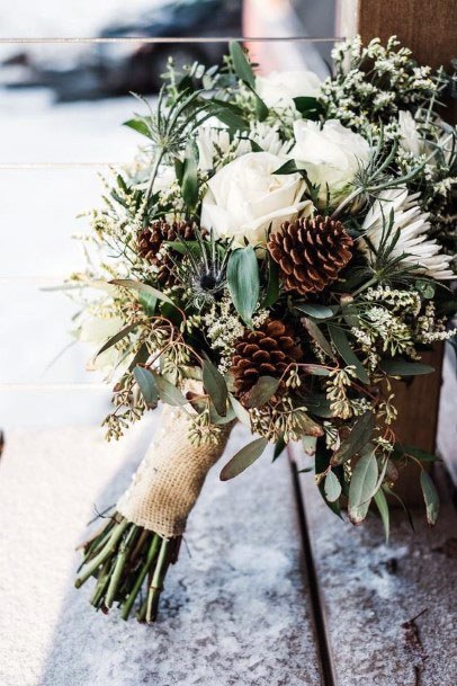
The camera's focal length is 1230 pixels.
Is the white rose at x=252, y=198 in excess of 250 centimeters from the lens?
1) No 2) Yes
1)
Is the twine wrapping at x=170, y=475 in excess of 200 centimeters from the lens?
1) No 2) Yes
1)
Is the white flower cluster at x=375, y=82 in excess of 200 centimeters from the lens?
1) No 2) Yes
1)
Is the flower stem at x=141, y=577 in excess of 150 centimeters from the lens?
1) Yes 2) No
2)
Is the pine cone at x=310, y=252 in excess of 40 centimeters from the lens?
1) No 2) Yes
2)
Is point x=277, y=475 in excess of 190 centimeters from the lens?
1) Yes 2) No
2)
